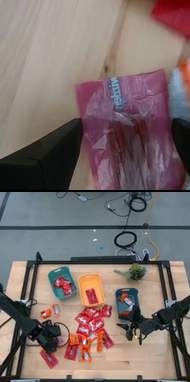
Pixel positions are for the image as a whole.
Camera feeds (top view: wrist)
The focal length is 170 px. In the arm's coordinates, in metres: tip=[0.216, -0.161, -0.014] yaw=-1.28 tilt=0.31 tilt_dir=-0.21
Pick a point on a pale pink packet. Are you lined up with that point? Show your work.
Pale pink packet: at (127, 124)
Where the gripper would land: (126, 126)
Gap right in the picture ≈ 0.000 m
Gap up in the picture ≈ 0.003 m
Picture right, in the arm's axes = (cos(yaw), sin(yaw)) = (cos(-1.28), sin(-1.28)) = (0.287, -0.958)
Picture up, in the arm's axes = (-sin(yaw), cos(yaw)) = (0.958, 0.287)
Move = gap right × picture right + gap up × picture up = 0.000 × (0.287, -0.958) + 0.003 × (0.958, 0.287) = (0.003, 0.001) m
Target = tip + move = (0.216, -0.161) + (0.003, 0.001) = (0.219, -0.160) m
Distance to move = √(0.003² + 0.001²) = 0.003 m
Lined up (within 0.02 m)? 0.003 < 0.02, so yes
